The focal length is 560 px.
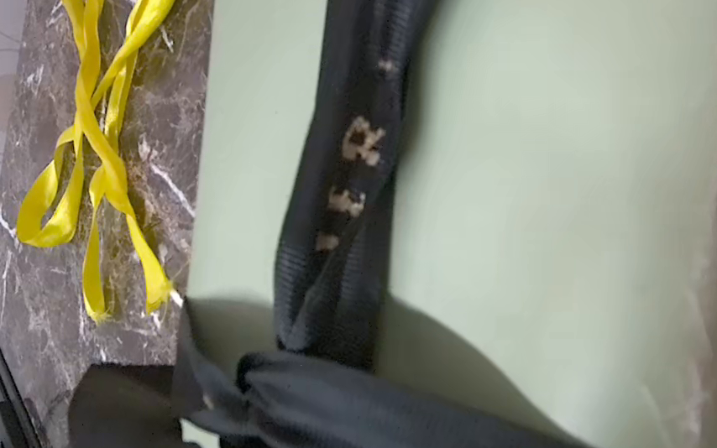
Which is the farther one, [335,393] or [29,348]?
[29,348]

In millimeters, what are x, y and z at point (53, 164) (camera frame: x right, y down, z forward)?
(-221, -41, 421)

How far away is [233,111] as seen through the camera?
0.143 metres

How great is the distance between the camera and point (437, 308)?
0.091 m

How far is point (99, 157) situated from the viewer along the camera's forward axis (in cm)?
34.7

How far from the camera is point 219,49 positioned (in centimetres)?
15.0

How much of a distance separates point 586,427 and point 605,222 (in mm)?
25

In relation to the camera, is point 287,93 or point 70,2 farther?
point 70,2

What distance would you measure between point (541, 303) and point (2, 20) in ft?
2.152

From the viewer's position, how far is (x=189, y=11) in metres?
0.302

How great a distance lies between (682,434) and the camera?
0.219 feet

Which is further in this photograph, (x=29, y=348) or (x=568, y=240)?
(x=29, y=348)

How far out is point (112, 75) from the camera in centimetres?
34.6

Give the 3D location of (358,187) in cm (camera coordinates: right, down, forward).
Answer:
(0.0, -0.6, 10.2)

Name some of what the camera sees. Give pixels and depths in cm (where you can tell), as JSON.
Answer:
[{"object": "olive green gift box", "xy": [585, 113], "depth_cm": 7.6}, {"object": "loose yellow ribbon", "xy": [119, 54]}, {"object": "black ribbon", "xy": [346, 141], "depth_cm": 10.3}]

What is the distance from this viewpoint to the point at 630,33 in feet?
0.235

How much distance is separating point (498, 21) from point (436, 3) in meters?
0.013

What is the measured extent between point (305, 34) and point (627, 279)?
0.268 ft
